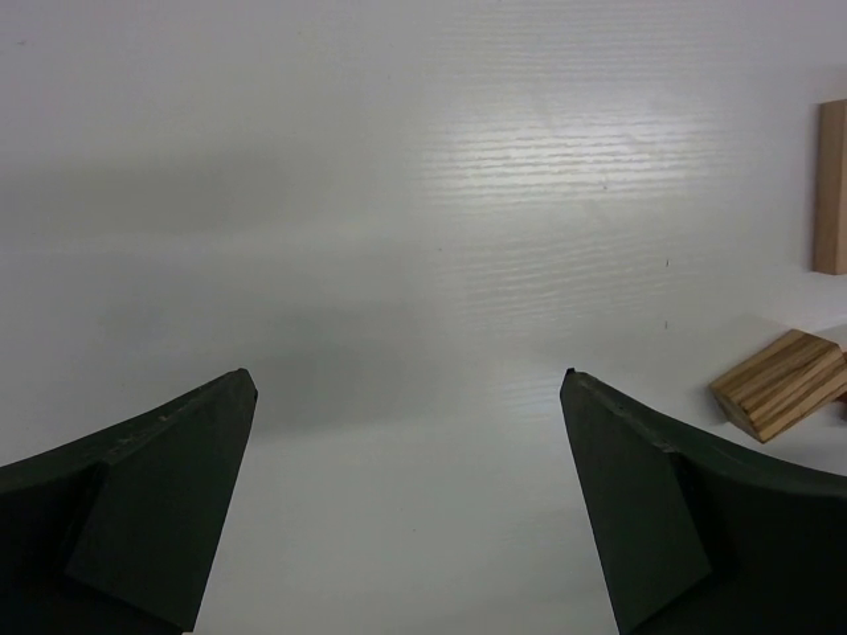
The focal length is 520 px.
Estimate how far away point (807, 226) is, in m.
0.281
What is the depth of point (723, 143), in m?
0.265
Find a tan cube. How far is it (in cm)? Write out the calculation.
Position in the image: (789, 380)
Opposite edges: (764, 350), (804, 415)
Apparent size = √((804 − 764)² + (415 − 350)²) = 76 px
True size ≈ 4.0 cm
Depth = focal length × true size ÷ apparent size = 520 × 4.0 ÷ 76 = 27.4 cm
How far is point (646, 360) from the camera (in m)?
0.291
